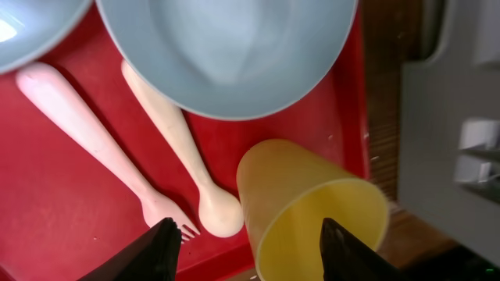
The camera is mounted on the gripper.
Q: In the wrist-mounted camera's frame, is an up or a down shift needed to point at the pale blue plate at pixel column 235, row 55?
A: Up, in the camera frame.
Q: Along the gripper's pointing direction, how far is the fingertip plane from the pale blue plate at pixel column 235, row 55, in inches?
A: Approx. 4.0 inches.
